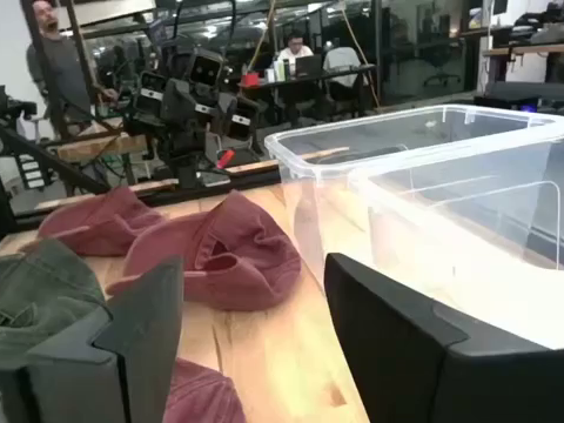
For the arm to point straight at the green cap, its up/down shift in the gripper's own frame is 18.6 centimetres down.
